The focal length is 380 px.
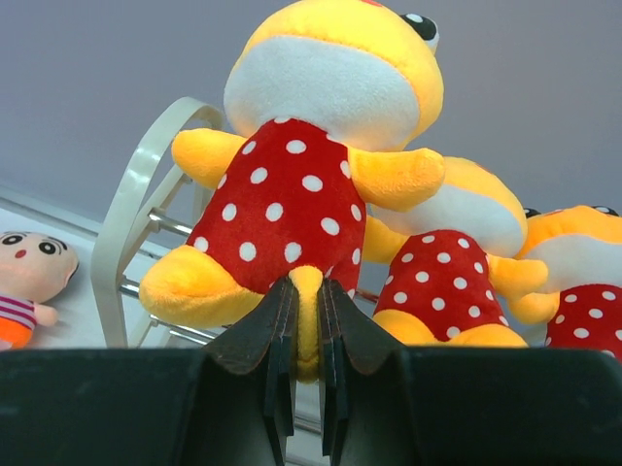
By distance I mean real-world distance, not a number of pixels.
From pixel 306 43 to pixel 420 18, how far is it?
0.073 m

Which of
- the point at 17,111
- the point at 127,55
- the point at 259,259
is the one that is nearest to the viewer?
the point at 259,259

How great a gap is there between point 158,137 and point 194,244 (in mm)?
112

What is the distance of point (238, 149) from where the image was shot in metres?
0.183

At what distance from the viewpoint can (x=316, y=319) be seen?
0.116 m

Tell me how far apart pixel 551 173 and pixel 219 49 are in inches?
14.52

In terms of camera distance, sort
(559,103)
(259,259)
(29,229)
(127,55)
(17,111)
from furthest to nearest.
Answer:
(29,229) → (17,111) → (127,55) → (559,103) → (259,259)

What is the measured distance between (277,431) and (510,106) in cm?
38.3

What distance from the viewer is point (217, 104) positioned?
431 millimetres

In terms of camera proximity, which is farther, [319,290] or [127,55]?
[127,55]

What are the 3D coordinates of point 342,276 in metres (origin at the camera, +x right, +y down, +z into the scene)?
(0.013, 0.017, 0.144)

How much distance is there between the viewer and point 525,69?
33.3 centimetres

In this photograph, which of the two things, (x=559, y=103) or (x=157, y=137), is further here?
(x=559, y=103)

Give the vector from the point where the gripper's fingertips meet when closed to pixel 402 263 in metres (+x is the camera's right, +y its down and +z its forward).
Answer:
(0.068, 0.003, 0.116)

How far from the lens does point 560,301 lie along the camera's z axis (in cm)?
29.7

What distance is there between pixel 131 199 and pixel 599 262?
0.334m

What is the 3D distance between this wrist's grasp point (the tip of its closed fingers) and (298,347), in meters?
0.042

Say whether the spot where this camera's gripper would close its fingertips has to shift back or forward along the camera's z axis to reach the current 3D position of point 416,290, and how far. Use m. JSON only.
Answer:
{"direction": "forward", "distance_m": 0.098}

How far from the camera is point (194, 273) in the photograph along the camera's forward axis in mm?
144

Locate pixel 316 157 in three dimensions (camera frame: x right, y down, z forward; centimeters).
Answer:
(0.3, -3.0, 15.5)

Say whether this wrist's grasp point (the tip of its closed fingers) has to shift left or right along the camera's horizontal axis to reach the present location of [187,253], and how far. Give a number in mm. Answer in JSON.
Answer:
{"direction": "left", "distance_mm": 45}

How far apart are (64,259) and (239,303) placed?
49.6 cm

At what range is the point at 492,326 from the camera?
0.229 metres

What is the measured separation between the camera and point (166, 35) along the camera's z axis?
1.267ft

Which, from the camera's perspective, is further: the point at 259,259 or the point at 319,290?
the point at 259,259

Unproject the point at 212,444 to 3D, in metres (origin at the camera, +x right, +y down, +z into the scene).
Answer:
(-0.010, 0.023, 0.041)

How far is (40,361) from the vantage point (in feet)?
0.108
